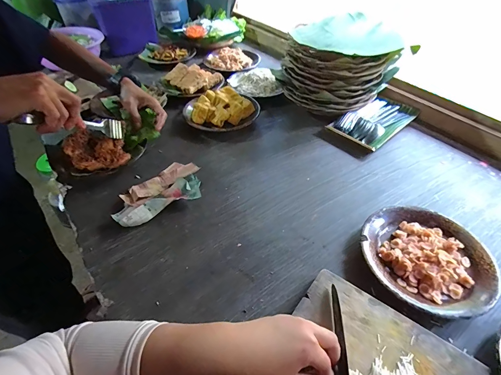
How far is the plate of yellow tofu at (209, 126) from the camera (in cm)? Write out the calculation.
Edges: (183, 117), (260, 110)
True size ≈ 19.3 cm
Size in the image = √((260 - 183)² + (117 - 110)²) = 77 px
Focal length ≈ 290 px
Depth = focal length × true size / size in the image = 290 × 19.3 / 77 = 72.7 cm
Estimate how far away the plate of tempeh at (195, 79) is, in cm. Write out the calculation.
Edges: (159, 80), (222, 82)
True size ≈ 18.1 cm
Size in the image = √((222 - 159)² + (82 - 80)²) = 63 px
Depth = focal length × true size / size in the image = 290 × 18.1 / 63 = 83.3 cm
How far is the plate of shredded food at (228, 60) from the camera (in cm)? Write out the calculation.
Edges: (204, 59), (260, 59)
True size ≈ 18.6 cm
Size in the image = 260 - 204 = 56 px
Depth = focal length × true size / size in the image = 290 × 18.6 / 56 = 96.3 cm
